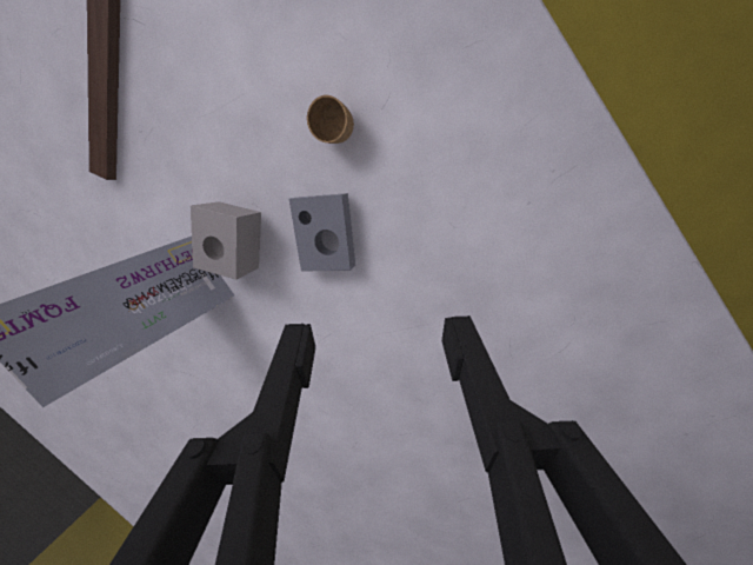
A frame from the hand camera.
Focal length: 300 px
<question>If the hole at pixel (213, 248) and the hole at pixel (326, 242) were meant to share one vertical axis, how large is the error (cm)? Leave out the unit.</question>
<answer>11.1</answer>
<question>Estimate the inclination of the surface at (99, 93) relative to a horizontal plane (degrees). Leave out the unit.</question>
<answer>0</answer>
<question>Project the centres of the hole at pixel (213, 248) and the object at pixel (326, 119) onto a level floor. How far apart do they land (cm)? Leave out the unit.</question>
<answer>16.4</answer>
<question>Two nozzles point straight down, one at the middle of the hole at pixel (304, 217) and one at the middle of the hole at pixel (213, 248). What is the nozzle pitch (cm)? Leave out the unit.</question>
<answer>9.4</answer>
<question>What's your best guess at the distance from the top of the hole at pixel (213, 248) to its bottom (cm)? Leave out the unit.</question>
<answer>1.1</answer>
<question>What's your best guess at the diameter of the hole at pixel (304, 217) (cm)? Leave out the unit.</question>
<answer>1.4</answer>
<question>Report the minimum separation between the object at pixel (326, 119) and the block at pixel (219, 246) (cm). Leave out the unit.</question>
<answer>10.1</answer>
